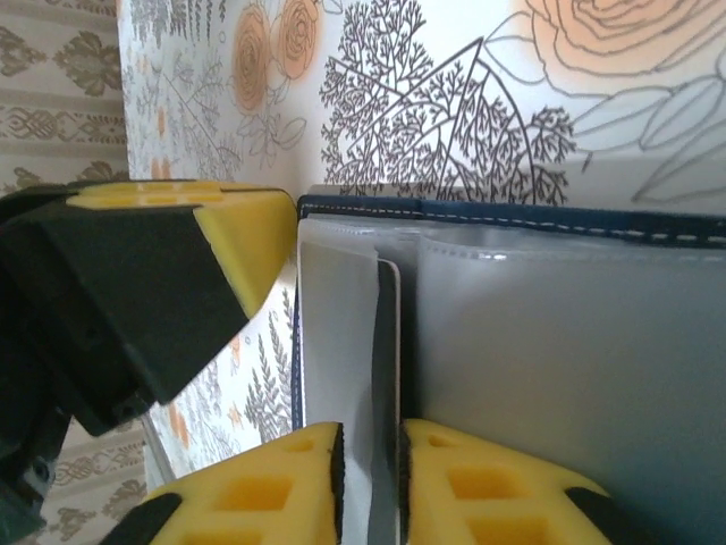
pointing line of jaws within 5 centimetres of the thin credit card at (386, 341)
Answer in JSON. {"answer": true}
